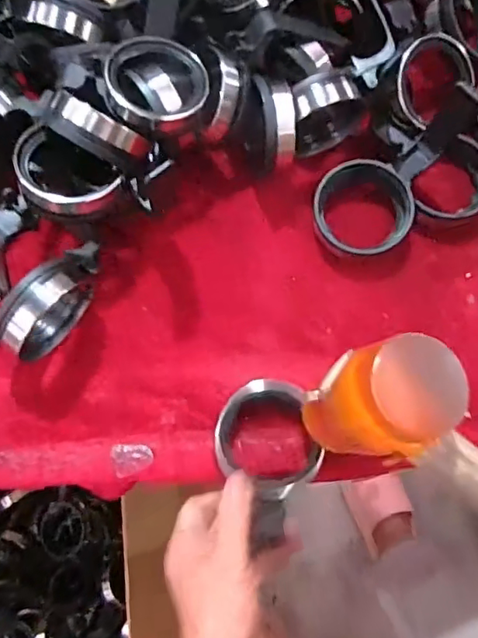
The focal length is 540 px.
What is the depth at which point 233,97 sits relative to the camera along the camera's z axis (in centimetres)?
37.8

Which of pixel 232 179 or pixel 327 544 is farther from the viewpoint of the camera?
pixel 327 544

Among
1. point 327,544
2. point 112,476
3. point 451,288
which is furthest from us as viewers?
point 327,544

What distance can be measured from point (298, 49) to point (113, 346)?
0.814 ft

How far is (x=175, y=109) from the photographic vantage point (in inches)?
14.67

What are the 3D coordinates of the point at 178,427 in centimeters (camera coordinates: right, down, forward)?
(-4.2, 7.5, 37.4)

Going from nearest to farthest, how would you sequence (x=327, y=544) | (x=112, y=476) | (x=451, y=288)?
(x=112, y=476) → (x=451, y=288) → (x=327, y=544)

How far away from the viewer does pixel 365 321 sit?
1.292 ft

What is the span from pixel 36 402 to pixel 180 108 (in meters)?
0.229

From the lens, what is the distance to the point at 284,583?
997 mm

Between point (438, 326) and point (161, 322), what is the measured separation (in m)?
0.201

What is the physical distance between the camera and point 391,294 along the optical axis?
15.80 inches

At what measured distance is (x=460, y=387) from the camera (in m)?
0.266

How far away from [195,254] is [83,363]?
11.5cm

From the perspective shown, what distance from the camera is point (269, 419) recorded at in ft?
1.236

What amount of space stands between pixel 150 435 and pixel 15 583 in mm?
541

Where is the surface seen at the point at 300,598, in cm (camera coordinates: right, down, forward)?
(11.1, 50.4, 99.4)

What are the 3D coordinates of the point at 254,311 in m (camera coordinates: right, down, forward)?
(0.011, -0.006, 0.401)

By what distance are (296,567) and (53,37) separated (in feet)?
3.050

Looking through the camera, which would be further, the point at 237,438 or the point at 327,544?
the point at 327,544

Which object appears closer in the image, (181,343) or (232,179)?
(181,343)

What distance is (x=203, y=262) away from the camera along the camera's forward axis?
0.409 m

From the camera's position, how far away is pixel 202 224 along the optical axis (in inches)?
16.49
